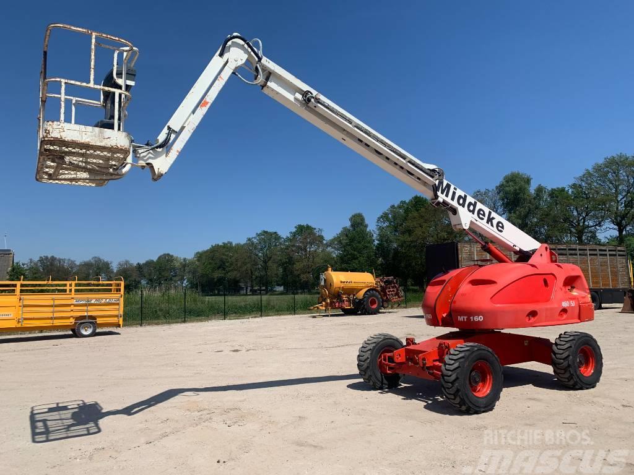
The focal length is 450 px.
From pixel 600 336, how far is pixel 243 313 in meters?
20.2

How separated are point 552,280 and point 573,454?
3420 millimetres

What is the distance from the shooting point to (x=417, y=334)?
1586 cm

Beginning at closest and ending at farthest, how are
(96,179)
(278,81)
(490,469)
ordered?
(490,469) < (96,179) < (278,81)

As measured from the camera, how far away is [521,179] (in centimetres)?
6259

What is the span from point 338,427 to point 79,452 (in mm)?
3135

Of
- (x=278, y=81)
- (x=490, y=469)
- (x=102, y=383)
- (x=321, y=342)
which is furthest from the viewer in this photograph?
(x=321, y=342)

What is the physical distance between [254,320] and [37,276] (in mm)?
30620

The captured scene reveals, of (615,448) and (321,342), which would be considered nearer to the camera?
(615,448)

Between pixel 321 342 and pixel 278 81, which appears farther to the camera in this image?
pixel 321 342

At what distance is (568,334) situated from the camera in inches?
313

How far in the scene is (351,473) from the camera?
4543mm

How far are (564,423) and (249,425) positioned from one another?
13.9 feet

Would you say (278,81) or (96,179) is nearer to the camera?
(96,179)

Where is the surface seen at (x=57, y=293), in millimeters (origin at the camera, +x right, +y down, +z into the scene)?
(-10315, 2231, 17984)

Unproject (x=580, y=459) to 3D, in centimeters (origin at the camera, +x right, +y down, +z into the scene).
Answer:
(280, 237, 480)

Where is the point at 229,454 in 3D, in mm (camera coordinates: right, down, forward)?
(-997, 2469, 5141)

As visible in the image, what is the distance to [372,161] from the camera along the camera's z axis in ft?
26.7

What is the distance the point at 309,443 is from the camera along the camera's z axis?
5.42 m

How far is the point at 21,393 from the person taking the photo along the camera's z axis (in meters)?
8.55

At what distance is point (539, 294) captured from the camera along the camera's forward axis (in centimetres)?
750

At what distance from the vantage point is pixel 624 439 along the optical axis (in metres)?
5.39

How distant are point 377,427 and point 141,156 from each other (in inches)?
186
